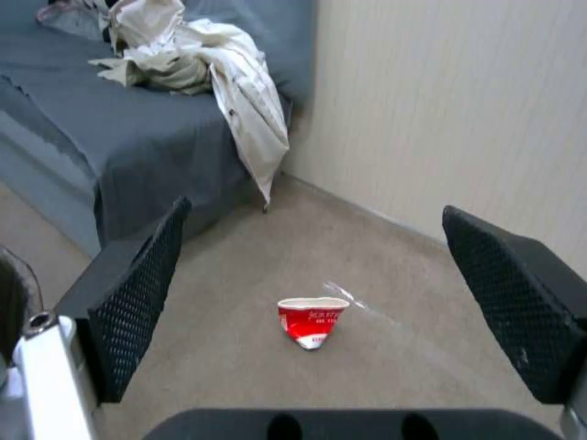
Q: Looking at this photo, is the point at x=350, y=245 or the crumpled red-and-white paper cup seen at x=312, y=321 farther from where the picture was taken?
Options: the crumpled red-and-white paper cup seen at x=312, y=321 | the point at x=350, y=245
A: the point at x=350, y=245
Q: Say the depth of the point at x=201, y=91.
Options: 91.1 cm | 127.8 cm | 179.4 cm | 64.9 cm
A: 91.1 cm
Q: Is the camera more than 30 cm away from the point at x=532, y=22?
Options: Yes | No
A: Yes
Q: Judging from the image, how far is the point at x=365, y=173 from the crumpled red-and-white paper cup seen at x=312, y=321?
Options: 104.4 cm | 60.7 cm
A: 60.7 cm
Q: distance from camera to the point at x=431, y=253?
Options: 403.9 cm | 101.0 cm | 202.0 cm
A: 101.0 cm
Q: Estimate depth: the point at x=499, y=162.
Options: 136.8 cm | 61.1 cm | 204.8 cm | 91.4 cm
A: 91.4 cm
